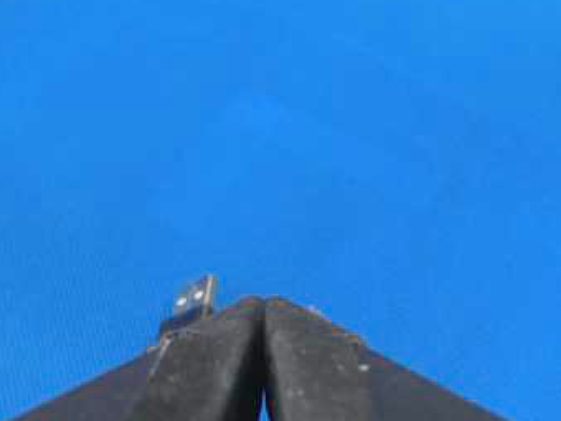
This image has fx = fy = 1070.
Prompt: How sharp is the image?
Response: Somewhat soft and blurry.

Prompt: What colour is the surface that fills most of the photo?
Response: The surface is bright blue.

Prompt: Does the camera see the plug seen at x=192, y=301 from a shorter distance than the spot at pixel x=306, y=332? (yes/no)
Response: No.

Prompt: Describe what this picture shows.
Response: Dark gripper fingers reach in from the bottom edge over a plain blue surface, with a small metal connector that looks like a USB plug beside them.

